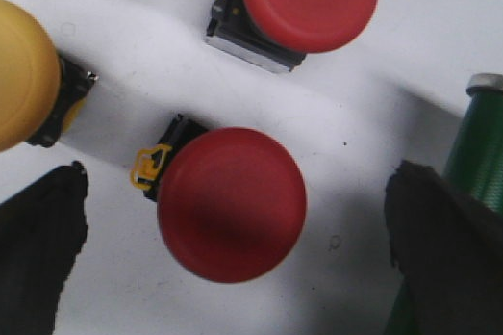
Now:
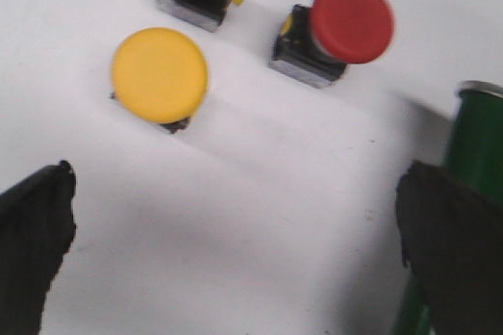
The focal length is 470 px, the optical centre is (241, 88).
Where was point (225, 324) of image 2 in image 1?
out of view
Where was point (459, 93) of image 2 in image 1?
[472, 90]
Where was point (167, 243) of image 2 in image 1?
hidden
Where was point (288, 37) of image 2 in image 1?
[221, 4]
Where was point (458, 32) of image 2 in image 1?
out of view
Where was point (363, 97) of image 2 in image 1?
[336, 84]
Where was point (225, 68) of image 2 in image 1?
[143, 45]
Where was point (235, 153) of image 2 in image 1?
hidden
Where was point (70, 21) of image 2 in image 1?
out of view
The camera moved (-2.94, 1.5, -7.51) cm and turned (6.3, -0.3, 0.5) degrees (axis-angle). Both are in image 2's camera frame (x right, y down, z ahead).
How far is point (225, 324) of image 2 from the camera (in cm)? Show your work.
Same point in image 1: out of view, so can't triangulate
Estimated depth ≈ 24.2 cm
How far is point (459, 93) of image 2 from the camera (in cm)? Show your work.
Same point in image 1: (472, 90)
Lens distortion: small
With the camera's turn undone = (472, 90) rotated by (-6.3, 0.3, -0.5) degrees = (477, 140)
Shift in y = 140 - 93 = 47 px
Pixels from centre = 140 - 88 = 52 px
Depth = (focal length · move down - pixels from centre · move ahead) / shift = (470 · 1.5 - 52 · (-7.51)) / 47 = (705 - (-390.52)) / 47 = 1095.52 / 47 = 23.3 cm
